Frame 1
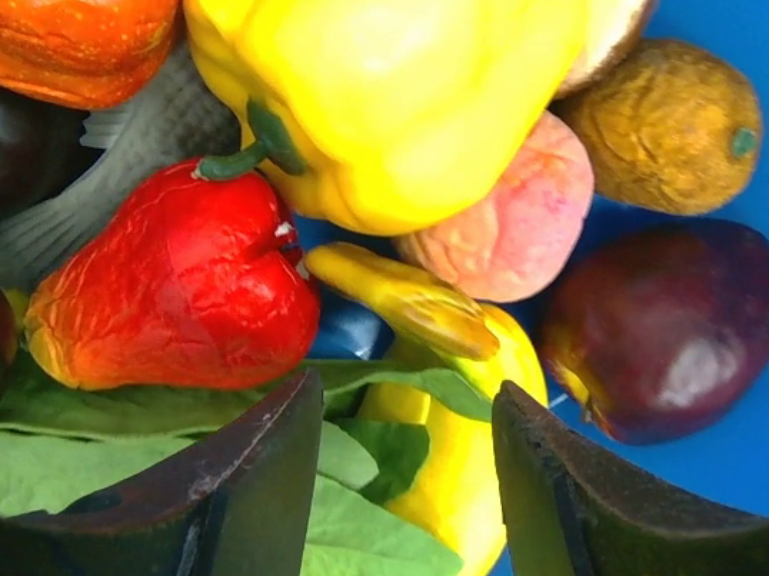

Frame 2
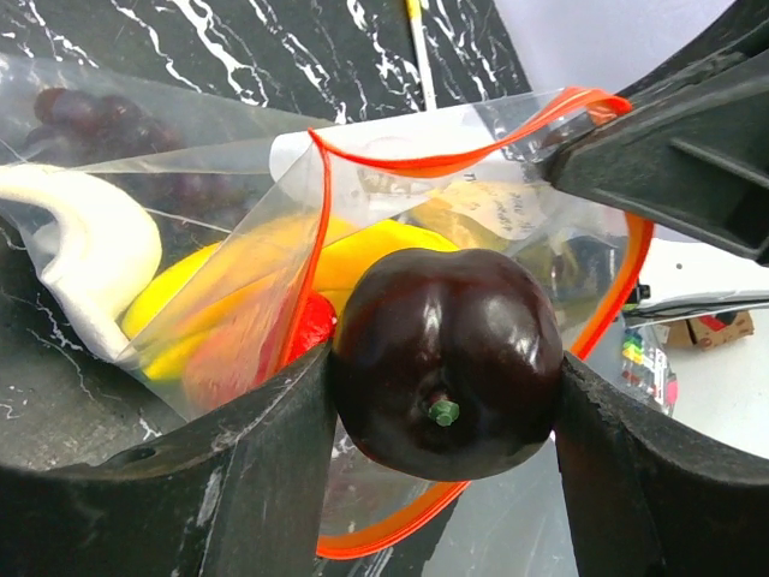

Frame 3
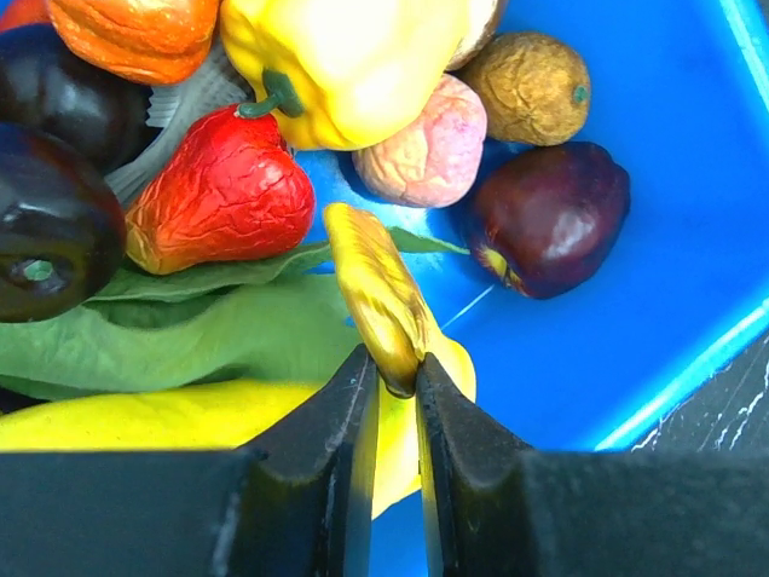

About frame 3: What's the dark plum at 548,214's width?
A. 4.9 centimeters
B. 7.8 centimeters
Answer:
B
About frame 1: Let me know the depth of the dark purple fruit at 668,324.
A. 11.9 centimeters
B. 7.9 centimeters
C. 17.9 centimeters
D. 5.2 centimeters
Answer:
C
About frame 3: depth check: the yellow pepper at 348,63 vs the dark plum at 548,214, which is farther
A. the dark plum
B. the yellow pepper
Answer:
A
